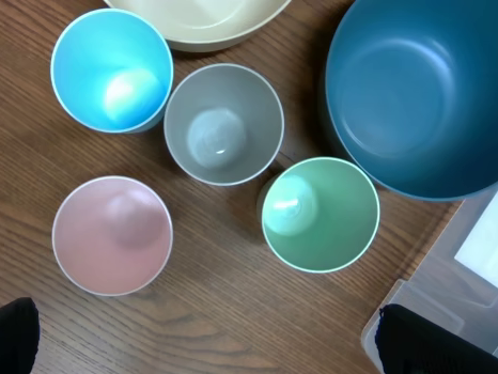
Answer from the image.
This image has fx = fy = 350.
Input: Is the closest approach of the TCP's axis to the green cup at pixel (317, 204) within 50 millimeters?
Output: No
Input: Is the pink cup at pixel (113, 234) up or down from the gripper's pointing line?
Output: Down
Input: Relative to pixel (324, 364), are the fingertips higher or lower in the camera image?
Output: Higher
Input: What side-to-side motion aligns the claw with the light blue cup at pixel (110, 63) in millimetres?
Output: 81 millimeters to the left
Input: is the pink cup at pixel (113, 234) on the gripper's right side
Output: No
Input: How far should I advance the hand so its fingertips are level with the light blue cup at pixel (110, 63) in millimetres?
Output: 224 millimeters
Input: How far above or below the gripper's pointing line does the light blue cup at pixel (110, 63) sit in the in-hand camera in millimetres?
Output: 44 millimeters up
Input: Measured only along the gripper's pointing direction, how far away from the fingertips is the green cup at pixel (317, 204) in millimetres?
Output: 200 millimeters
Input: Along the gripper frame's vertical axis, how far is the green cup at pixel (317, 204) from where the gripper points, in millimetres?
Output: 71 millimeters down
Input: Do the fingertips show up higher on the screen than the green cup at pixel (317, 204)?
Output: No
